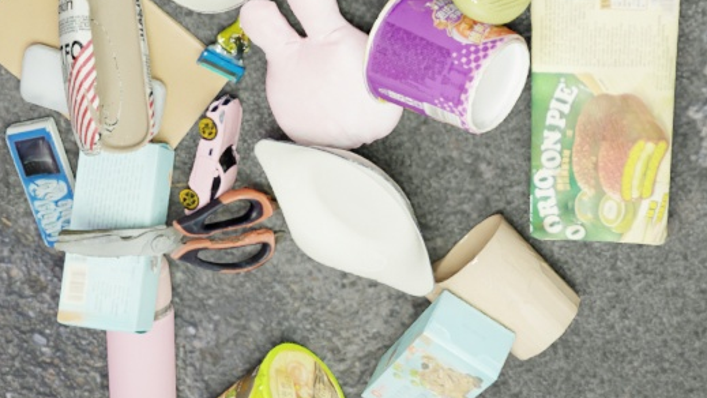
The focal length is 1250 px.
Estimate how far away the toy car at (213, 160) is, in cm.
112.6
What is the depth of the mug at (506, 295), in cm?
111.3
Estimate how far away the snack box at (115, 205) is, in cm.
113.1
